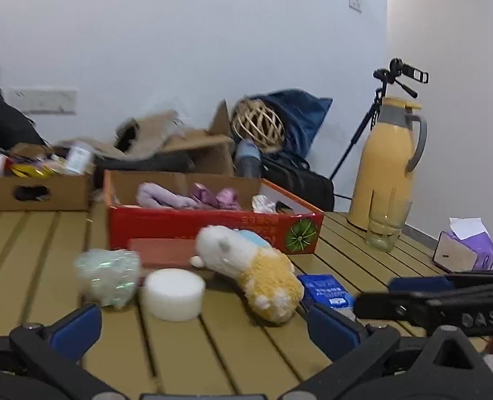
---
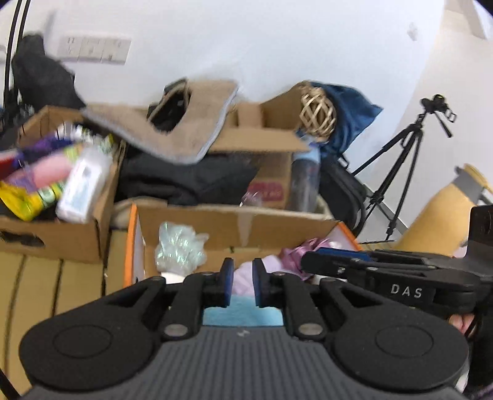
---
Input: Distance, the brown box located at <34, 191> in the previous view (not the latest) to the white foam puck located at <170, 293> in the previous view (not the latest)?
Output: Somewhere around 0.383 m.
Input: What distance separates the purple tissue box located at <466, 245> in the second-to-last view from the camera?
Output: Roughly 0.513 m.
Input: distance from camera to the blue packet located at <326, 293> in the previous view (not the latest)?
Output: I'd estimate 0.353 m.
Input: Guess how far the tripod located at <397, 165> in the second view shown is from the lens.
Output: The tripod located at <397, 165> in the second view shown sits about 0.865 m away.
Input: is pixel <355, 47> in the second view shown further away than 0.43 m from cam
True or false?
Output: true
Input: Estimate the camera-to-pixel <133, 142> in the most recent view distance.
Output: Looks like 0.334 m.
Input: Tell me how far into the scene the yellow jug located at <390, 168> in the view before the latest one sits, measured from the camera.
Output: The depth is 0.665 m.
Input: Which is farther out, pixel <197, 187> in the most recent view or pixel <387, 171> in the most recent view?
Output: Pixel <387, 171> in the most recent view, by depth.
